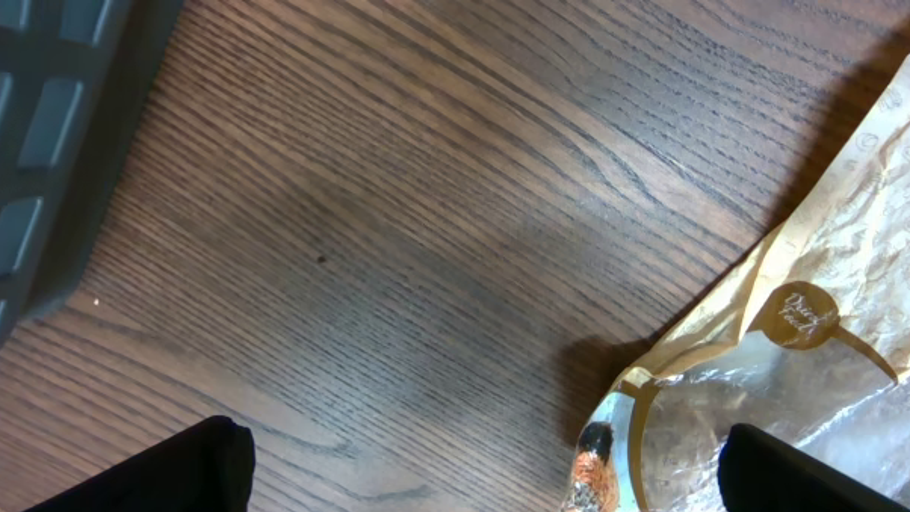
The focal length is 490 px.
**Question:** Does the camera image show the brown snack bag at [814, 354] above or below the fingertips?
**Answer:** The brown snack bag at [814, 354] appears above the fingertips in the camera image.

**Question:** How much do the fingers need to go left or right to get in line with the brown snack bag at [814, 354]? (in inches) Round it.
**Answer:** 4 inches right, roughly.

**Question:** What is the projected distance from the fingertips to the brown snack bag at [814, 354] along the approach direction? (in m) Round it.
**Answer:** Approximately 0.06 metres.

